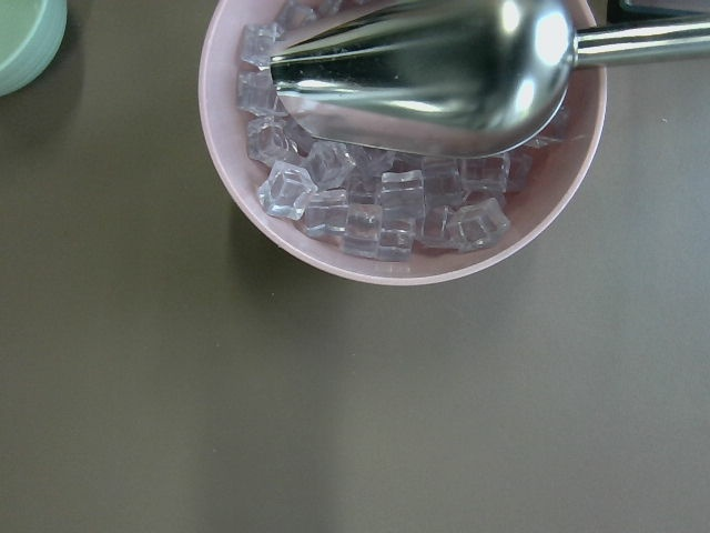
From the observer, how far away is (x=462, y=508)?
0.329 m

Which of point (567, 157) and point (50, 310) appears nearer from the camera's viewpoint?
point (567, 157)

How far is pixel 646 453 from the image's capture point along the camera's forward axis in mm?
329

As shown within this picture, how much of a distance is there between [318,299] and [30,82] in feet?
0.826

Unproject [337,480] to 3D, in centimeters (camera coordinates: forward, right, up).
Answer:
(33.2, -1.2, -13.9)

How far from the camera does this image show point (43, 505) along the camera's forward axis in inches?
13.17

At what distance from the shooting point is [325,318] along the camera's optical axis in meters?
0.339

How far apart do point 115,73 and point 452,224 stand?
25.5 centimetres

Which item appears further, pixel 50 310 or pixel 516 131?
pixel 50 310

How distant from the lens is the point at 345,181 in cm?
28.8

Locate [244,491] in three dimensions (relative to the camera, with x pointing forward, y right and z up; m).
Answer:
(0.332, -0.072, -0.147)

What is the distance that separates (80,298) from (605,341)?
1.144 ft

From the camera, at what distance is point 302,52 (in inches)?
10.35

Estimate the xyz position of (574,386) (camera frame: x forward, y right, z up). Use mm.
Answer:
(333, 141, -79)

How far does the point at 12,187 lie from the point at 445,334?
0.311m

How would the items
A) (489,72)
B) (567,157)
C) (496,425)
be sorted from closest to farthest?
1. (489,72)
2. (567,157)
3. (496,425)

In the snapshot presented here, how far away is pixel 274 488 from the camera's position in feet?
1.090

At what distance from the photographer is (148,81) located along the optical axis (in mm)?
354

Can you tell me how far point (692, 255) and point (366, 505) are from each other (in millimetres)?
269

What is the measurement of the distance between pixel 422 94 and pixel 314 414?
8.21 inches

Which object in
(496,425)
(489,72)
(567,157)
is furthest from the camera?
(496,425)

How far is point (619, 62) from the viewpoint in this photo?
23.8 cm
